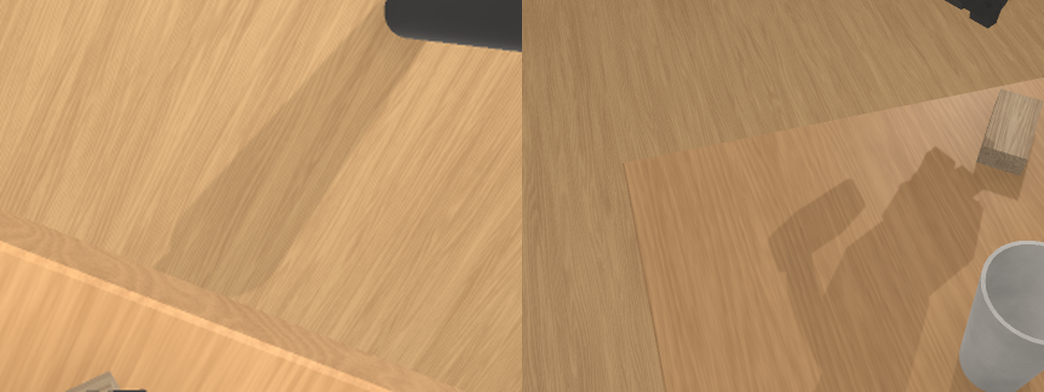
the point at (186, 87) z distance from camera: 93.8 centimetres.
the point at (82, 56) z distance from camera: 88.3 centimetres.
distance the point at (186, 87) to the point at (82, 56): 16.0 centimetres.
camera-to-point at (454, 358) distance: 121.2 centimetres.
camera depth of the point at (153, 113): 93.7 centimetres.
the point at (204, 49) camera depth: 93.0 centimetres.
